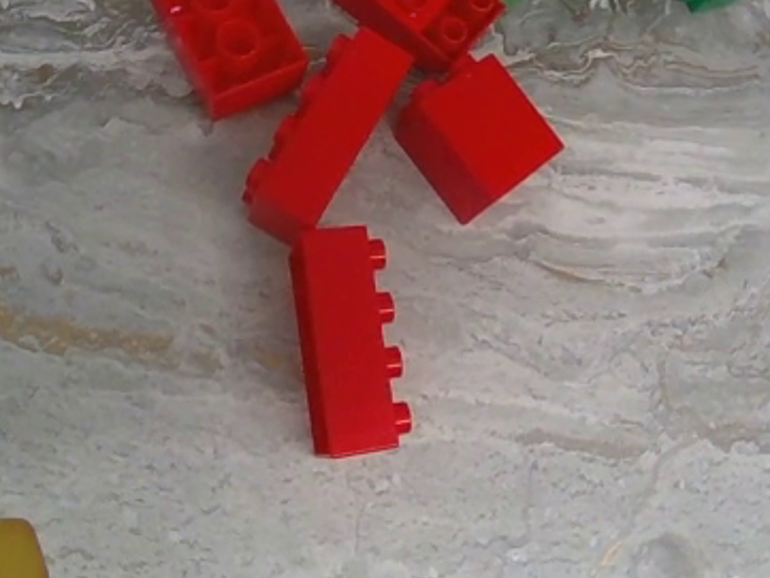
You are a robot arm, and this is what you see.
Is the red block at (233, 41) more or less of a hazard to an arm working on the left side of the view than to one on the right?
more
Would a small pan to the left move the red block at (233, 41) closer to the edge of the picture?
no
